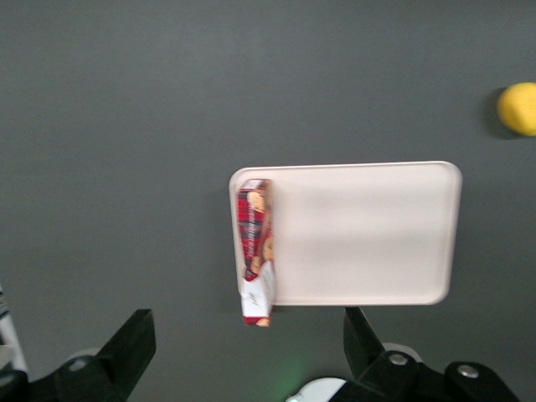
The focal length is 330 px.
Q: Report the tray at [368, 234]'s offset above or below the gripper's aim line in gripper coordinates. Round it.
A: The TCP, moving up or down in the gripper's own frame to center on the tray at [368, 234], needs to go 6 cm down.
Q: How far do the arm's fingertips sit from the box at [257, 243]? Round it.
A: The box at [257, 243] sits 34 cm from the gripper's fingertips.
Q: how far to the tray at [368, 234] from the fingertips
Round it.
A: Measured from the fingertips, the tray at [368, 234] is 43 cm away.
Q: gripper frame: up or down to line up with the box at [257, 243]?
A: In the gripper frame, the vertical direction toward the box at [257, 243] is down.
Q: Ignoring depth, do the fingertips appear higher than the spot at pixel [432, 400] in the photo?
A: Yes.
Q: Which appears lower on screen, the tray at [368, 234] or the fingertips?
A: The fingertips are lower in the image.
